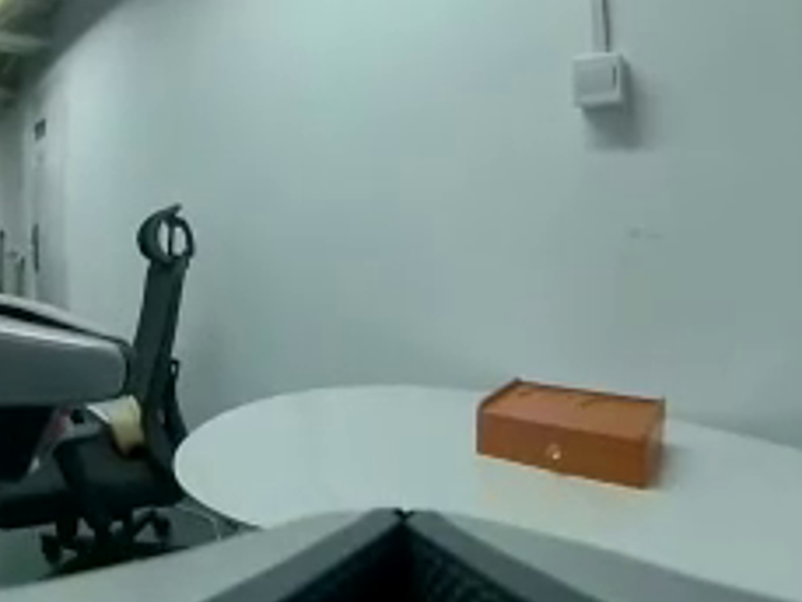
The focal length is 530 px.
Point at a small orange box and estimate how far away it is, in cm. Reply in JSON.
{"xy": [590, 435], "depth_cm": 65.3}
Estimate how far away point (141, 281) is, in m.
2.16
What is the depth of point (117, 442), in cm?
136.2
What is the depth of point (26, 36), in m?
2.99
